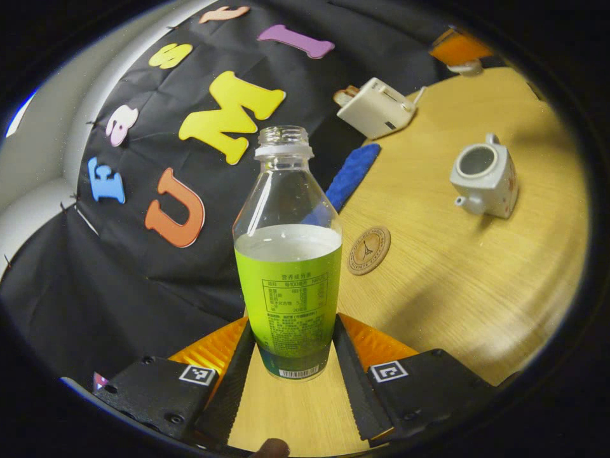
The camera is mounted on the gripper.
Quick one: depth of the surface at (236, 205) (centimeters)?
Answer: The depth is 66.0 centimeters.
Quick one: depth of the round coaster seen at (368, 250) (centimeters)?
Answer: The depth is 31.0 centimeters.
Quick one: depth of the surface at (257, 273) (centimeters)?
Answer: The depth is 9.7 centimeters.
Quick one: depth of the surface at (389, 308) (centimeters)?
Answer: The depth is 20.8 centimeters.
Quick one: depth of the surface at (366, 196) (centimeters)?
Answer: The depth is 42.6 centimeters.
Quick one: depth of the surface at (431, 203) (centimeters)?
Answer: The depth is 24.7 centimeters.
